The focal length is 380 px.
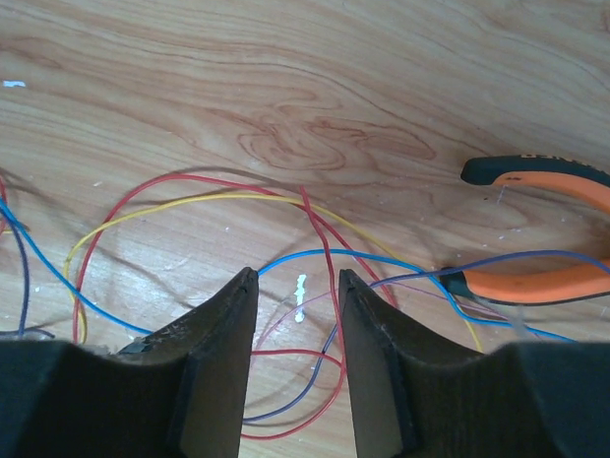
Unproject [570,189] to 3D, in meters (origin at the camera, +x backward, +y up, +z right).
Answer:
(-0.145, 0.015, 0.101)

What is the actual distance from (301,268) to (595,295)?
12.5 centimetres

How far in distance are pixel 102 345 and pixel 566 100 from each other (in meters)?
0.243

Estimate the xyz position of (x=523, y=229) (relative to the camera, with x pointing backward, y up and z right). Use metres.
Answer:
(-0.169, 0.000, 0.097)

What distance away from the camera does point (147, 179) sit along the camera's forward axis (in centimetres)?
17.0

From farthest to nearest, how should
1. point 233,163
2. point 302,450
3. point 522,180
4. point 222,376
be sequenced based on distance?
point 302,450 → point 233,163 → point 522,180 → point 222,376

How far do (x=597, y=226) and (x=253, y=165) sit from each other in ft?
0.502

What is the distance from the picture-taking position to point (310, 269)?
180 mm

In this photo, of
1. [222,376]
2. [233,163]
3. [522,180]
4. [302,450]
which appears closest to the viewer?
[222,376]

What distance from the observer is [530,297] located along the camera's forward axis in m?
0.160

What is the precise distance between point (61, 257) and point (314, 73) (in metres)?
0.148

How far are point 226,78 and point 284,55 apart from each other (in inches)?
1.00

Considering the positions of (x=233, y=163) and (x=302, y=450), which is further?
(x=302, y=450)

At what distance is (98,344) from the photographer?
0.652ft

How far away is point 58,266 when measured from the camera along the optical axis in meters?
0.185

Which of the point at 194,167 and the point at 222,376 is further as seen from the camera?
the point at 194,167

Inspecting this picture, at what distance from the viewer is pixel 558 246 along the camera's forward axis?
17.1cm

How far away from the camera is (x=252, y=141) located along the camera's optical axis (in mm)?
163

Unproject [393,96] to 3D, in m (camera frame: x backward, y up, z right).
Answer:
(-0.154, 0.054, 0.036)

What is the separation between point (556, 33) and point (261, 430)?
0.761ft

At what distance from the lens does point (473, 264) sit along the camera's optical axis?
175 millimetres

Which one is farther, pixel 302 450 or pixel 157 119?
pixel 302 450

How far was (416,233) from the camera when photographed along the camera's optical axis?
172 millimetres
